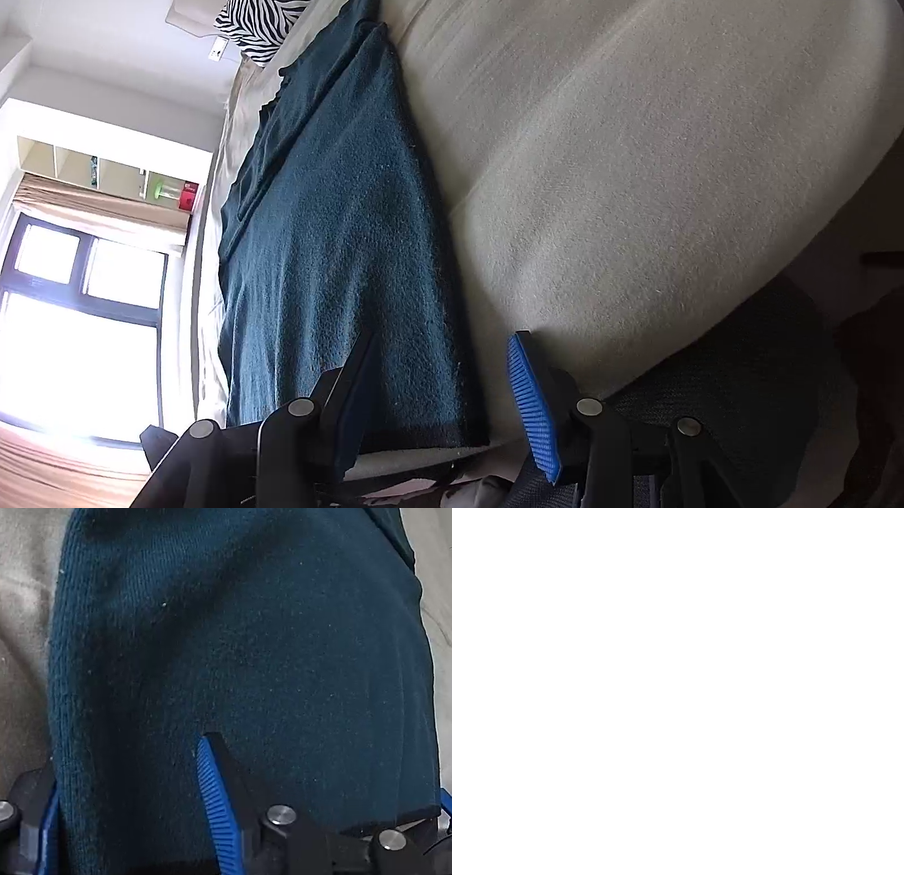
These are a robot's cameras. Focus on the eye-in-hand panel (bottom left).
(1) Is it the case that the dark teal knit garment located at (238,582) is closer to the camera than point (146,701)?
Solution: no
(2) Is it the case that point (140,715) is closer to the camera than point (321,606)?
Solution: yes
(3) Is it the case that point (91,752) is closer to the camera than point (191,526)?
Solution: yes
